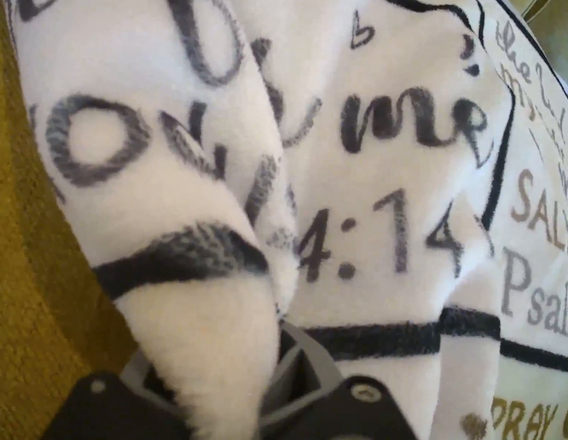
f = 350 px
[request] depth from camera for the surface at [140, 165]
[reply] It's 78 millimetres away.
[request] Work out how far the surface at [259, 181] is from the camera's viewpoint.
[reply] It's roughly 105 millimetres from the lens.
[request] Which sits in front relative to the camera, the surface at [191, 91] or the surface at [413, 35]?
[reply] I'd say the surface at [191, 91].
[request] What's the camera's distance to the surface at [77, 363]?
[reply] It's 102 millimetres away.
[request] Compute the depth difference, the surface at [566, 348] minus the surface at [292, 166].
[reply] The gap is 92 millimetres.
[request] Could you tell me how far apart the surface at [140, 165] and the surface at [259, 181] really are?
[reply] 38 millimetres or so.
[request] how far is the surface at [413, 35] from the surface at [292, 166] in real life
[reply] Roughly 100 millimetres in a straight line.
